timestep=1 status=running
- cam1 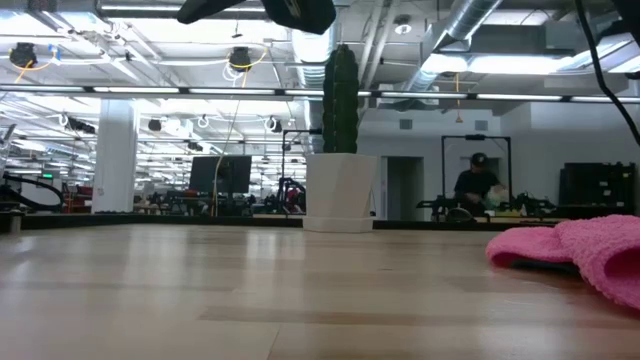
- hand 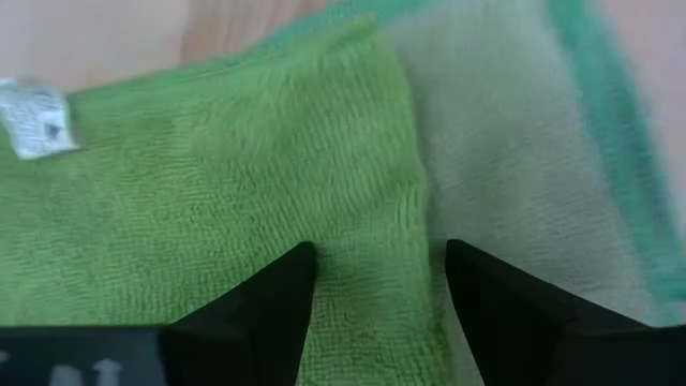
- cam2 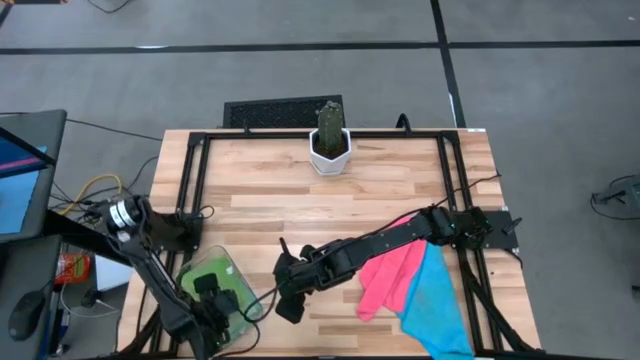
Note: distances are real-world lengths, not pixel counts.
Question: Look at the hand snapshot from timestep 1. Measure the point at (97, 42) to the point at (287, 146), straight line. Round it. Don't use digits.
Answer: Four inches

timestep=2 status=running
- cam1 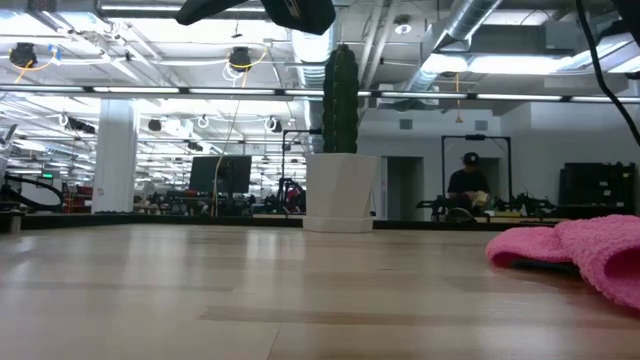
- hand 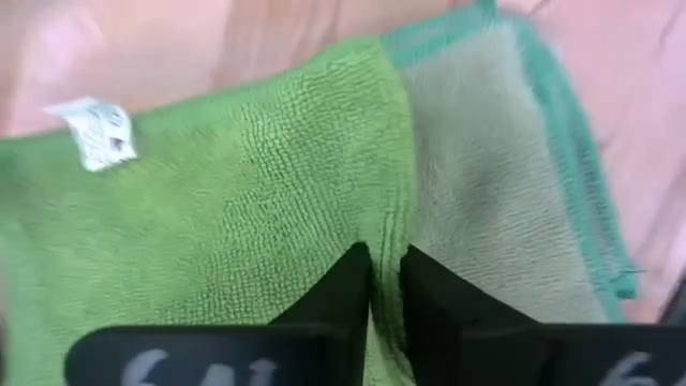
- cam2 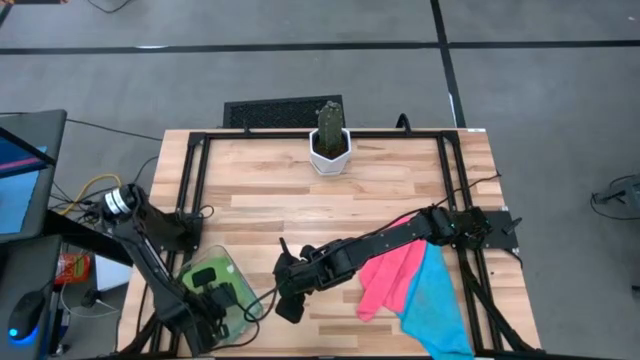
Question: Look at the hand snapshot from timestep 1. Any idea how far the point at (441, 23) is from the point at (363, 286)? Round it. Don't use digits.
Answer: Four inches

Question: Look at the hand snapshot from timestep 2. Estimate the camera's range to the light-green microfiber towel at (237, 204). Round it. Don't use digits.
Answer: Five inches

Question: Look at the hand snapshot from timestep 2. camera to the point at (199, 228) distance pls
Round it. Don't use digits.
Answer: Five inches

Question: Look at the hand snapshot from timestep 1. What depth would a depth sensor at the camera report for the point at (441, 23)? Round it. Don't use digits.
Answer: Four inches

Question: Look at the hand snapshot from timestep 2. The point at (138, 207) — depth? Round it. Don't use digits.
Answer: Six inches

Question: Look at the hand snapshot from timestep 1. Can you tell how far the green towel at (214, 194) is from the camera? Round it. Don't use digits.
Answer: Five inches

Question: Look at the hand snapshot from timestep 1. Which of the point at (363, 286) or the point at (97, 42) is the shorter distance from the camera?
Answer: The point at (363, 286)

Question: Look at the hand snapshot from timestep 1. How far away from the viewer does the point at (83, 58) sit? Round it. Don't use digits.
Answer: Six inches

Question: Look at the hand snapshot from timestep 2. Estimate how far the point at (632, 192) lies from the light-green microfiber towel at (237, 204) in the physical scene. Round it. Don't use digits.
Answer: Seven inches

